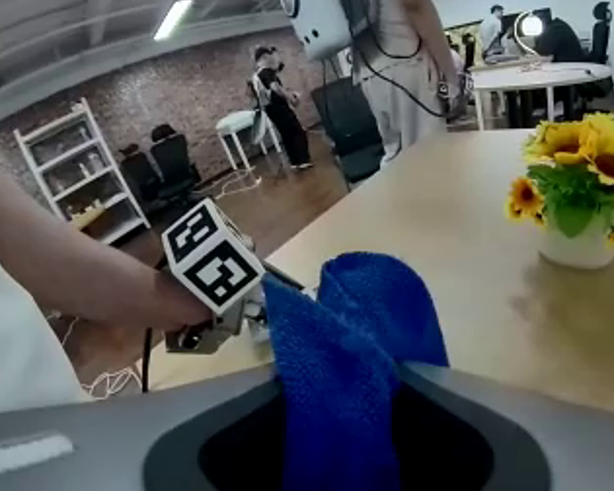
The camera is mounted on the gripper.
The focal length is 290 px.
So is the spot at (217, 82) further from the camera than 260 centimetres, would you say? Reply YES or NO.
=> YES
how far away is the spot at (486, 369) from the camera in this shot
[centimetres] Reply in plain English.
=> The spot at (486, 369) has a depth from the camera of 23.7 centimetres.
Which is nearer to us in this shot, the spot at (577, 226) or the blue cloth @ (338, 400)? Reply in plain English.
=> In this photo, of the spot at (577, 226) and the blue cloth @ (338, 400), the one closer to the camera is the blue cloth @ (338, 400).
